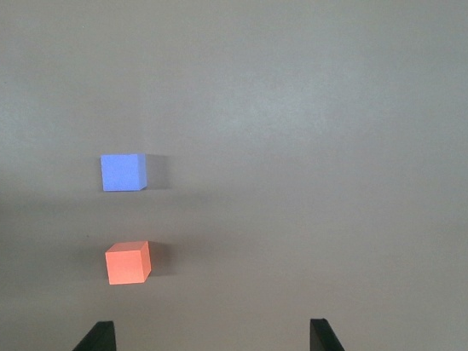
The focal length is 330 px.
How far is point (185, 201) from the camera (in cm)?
61.9
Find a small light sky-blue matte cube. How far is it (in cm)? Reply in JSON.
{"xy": [124, 170], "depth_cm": 54.4}
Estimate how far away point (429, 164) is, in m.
0.620
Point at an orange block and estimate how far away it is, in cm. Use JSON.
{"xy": [127, 259], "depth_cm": 57.3}
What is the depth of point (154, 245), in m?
0.633
